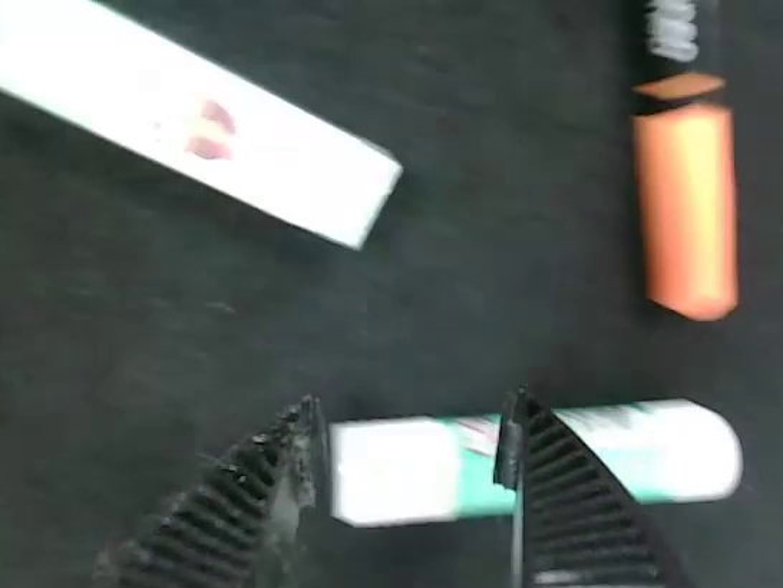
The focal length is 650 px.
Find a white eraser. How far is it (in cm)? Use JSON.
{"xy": [190, 129], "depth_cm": 11.0}
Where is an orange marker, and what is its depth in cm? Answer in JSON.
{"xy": [684, 201], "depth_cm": 13.0}
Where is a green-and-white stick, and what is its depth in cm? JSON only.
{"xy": [620, 452], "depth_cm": 14.0}
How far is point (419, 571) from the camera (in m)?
0.161
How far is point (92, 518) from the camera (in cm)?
14.5
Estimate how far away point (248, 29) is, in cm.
11.5
